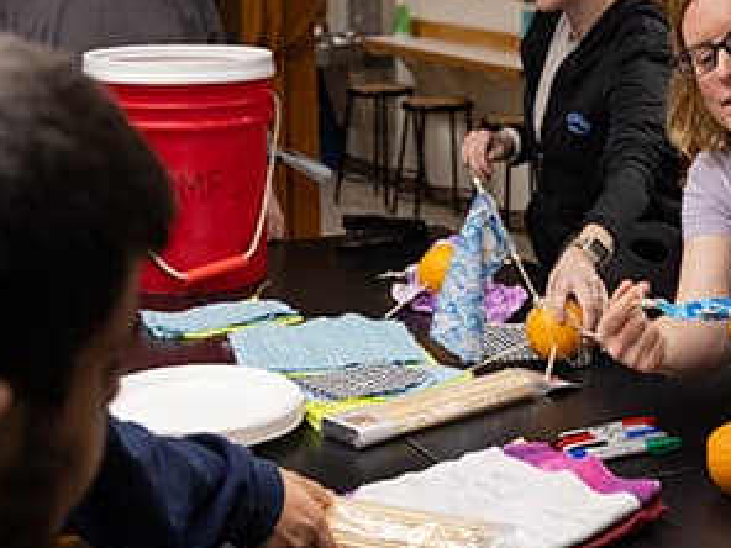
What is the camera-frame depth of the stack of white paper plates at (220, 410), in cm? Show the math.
Edge pixels: (117, 391), (305, 416)
True span parallel to the image plane: about 23.9 cm
Span in the image = sqrt((305 - 117)^2 + (416 - 391)^2) = 190 px
Focal length: about 1270 px
Depth = focal length * true span / span in the image = 1270 * 23.9 / 190 = 159.8 cm
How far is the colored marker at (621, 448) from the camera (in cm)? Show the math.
Edge pixels: (569, 453), (680, 442)
True span parallel to the image plane: about 13.3 cm
Span in the image = sqrt((680 - 569)^2 + (453 - 442)^2) = 112 px
Depth = focal length * true span / span in the image = 1270 * 13.3 / 112 = 150.8 cm
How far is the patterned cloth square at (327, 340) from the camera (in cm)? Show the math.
Edge pixels: (232, 351), (413, 335)
True span parallel to the image plane: about 27.3 cm
Span in the image = sqrt((413 - 232)^2 + (351 - 335)^2) = 182 px
Depth = focal length * true span / span in the image = 1270 * 27.3 / 182 = 190.5 cm
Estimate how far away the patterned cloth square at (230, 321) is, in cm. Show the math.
Edge pixels: (145, 327), (296, 310)
True span parallel to the image plane: about 24.5 cm
Span in the image = sqrt((296 - 145)^2 + (327 - 310)^2) = 152 px
Depth = focal length * true span / span in the image = 1270 * 24.5 / 152 = 204.7 cm
